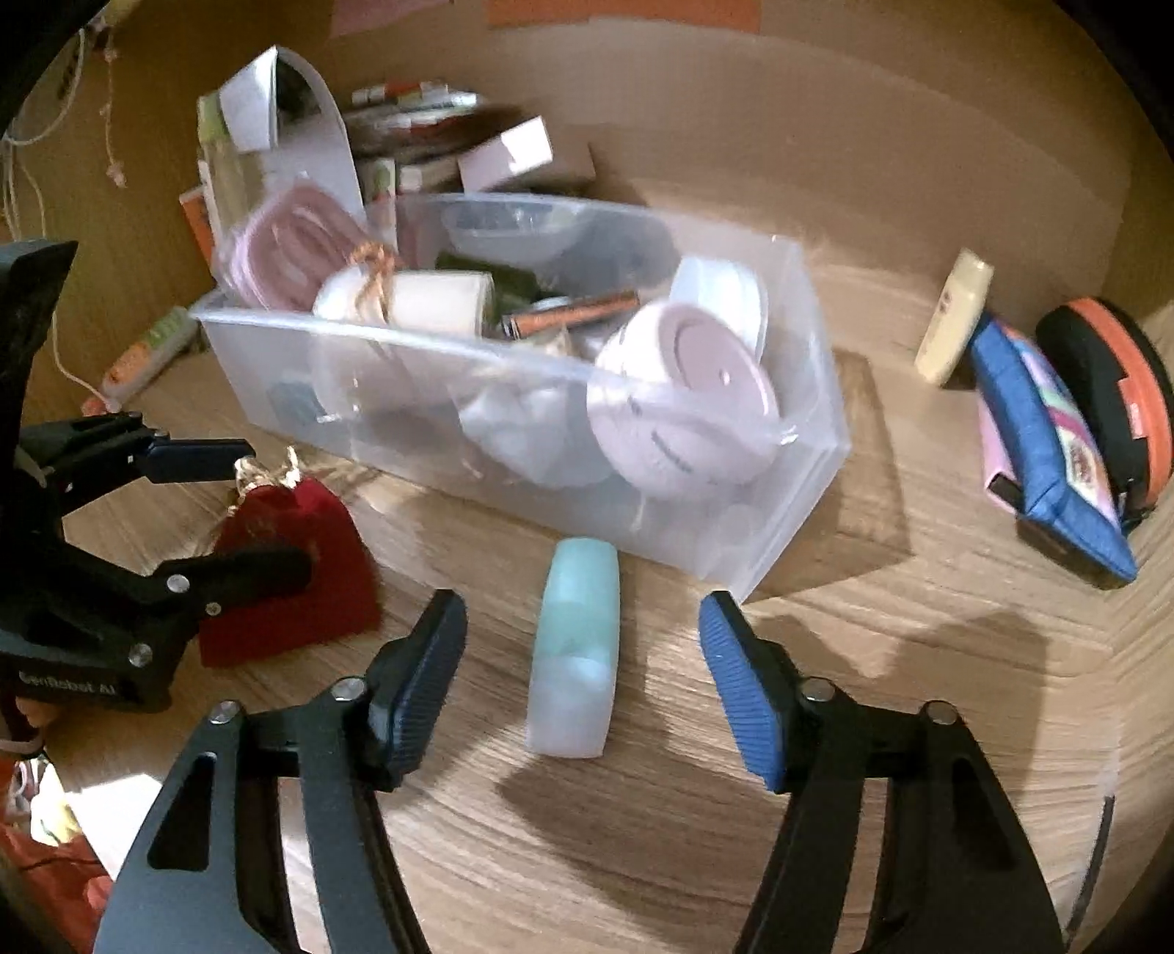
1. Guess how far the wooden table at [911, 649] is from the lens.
5.2 inches from the camera.
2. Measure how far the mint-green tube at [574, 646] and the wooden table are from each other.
I'd say 5.1 inches.
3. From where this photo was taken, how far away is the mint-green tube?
4.9 inches.
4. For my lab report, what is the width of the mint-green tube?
1.0 inches, roughly.
